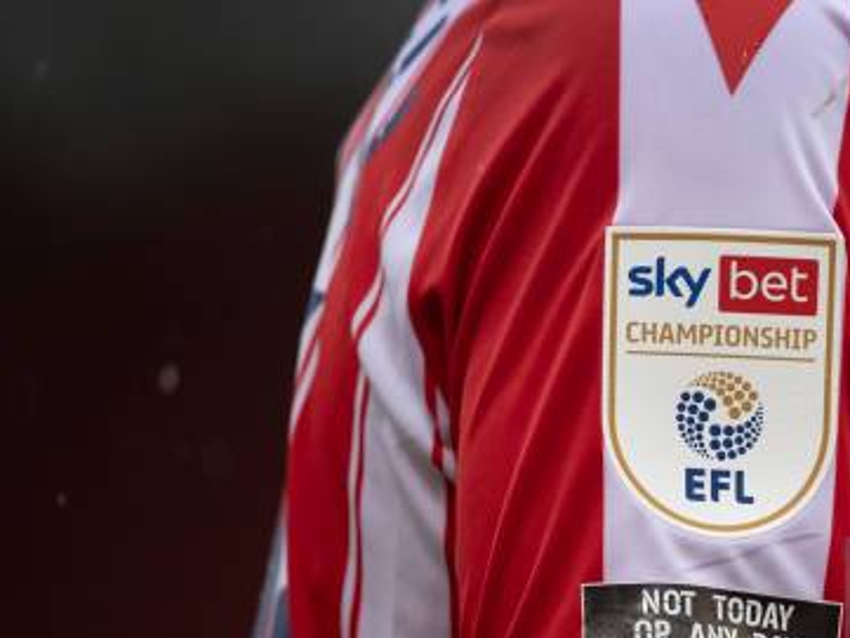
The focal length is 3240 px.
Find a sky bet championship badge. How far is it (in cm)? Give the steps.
Location: (721, 370)
Opposite edges: (719, 231), (724, 533)
Apparent size = √((724 − 719)² + (533 − 231)²) = 302 px
Physical size ≈ 8.4 cm
Distance = focal length × physical size ÷ apparent size = 3240 × 8.4 ÷ 302 = 90.1 cm
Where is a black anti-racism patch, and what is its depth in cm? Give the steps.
Location: (712, 625)
Opposite edges: (582, 613), (839, 636)
Apparent size = √((839 − 582)² + (636 − 613)²) = 258 px
Physical size ≈ 7.0 cm
Distance = focal length × physical size ÷ apparent size = 3240 × 7.0 ÷ 258 = 87.9 cm
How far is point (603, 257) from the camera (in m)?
0.904
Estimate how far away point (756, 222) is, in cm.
90.7
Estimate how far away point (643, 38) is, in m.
0.927
